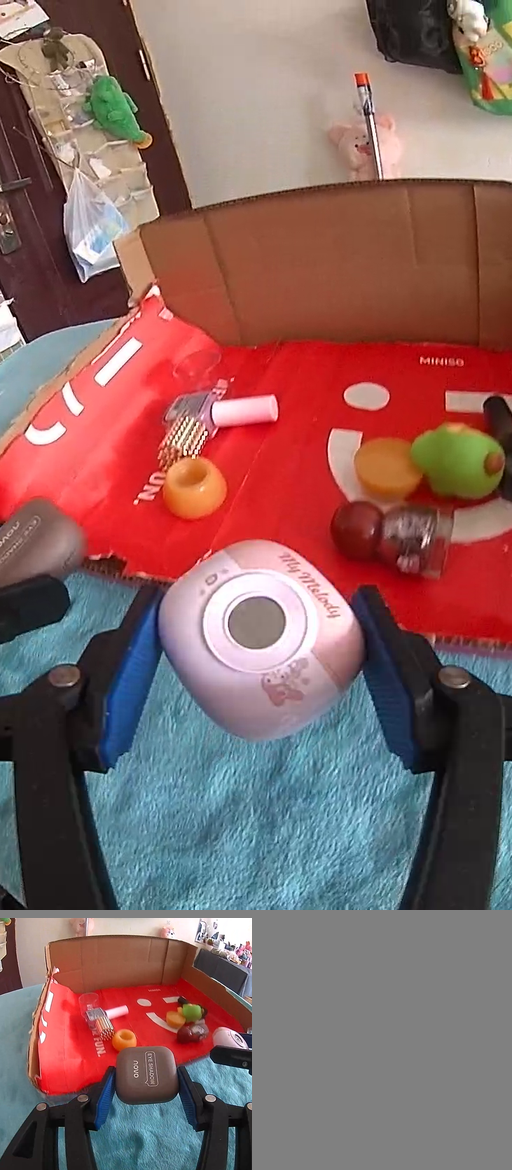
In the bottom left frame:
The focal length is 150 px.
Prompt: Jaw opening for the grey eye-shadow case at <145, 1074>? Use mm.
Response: 47 mm

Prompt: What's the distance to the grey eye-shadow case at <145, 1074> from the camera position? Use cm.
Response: 10.5 cm

